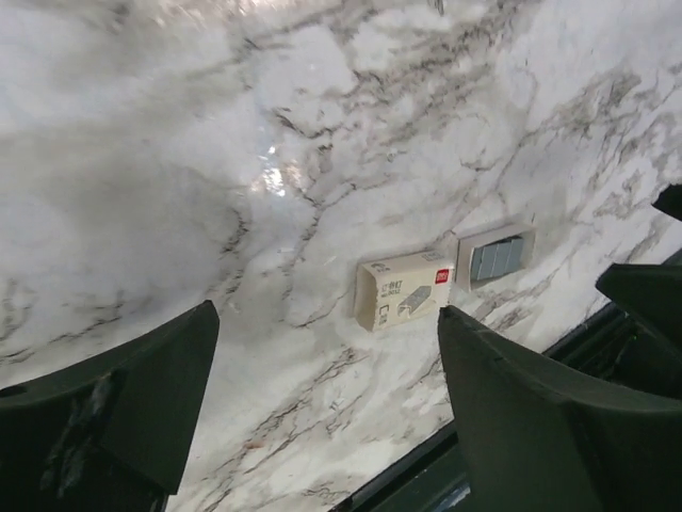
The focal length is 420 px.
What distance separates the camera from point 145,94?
0.447 ft

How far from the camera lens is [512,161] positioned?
252mm

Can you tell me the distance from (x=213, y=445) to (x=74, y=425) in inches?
5.69

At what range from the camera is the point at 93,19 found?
0.402 feet

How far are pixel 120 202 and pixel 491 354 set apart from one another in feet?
0.420

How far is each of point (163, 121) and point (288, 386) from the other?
0.453 feet

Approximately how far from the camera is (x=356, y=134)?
7.31 inches

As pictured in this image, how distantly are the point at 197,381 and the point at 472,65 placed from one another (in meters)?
0.192

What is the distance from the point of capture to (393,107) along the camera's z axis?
19.1 cm

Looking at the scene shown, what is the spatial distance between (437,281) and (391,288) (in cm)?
3.2

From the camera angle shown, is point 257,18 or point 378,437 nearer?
point 257,18

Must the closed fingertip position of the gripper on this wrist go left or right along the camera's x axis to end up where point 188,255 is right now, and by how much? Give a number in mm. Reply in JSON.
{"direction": "left", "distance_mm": 55}

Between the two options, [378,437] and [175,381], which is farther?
[378,437]

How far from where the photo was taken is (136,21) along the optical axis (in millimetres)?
128

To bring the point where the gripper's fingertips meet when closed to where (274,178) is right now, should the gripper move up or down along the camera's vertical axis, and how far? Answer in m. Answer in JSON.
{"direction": "up", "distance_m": 0.053}

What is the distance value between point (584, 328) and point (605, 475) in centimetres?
39.1

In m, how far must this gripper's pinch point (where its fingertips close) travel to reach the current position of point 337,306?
0.065

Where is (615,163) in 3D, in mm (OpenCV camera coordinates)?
(211, -76, 322)

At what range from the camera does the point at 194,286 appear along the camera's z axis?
16.8 centimetres

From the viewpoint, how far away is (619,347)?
0.436m

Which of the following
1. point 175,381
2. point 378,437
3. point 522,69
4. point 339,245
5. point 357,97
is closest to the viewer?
point 175,381

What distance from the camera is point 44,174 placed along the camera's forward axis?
5.07 inches

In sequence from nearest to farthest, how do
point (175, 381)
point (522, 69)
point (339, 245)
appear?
1. point (175, 381)
2. point (339, 245)
3. point (522, 69)

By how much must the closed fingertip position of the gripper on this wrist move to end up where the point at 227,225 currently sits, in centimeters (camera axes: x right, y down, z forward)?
(-4.0, -3.3, 1.8)

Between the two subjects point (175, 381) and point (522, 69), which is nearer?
point (175, 381)

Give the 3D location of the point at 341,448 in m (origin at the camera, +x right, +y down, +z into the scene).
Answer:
(-0.001, 0.116, 0.257)

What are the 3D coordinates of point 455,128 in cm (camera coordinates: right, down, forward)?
(5.8, -6.9, 21.7)
